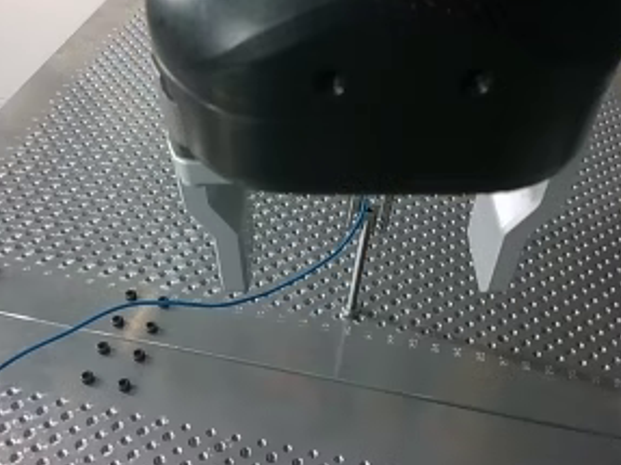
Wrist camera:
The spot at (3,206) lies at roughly 667 mm from the camera.
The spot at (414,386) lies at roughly 550 mm from the camera.
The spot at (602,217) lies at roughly 734 mm from the camera.
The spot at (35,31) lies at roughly 1765 mm from the camera.
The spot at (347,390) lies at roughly 541 mm from the camera.
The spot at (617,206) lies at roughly 752 mm from the camera.
